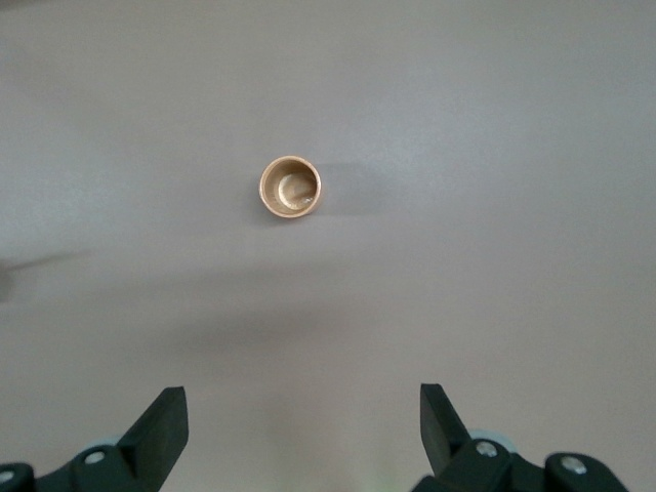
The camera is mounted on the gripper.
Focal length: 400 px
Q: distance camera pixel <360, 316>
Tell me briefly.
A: That's 26.4 in.
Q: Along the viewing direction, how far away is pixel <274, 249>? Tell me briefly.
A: About 26.0 in from the camera.
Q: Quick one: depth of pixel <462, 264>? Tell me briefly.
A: Estimated at 25.6 in.
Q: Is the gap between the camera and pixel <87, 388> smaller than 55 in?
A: yes
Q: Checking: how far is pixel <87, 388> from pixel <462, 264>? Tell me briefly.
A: Looks like 27.2 in.
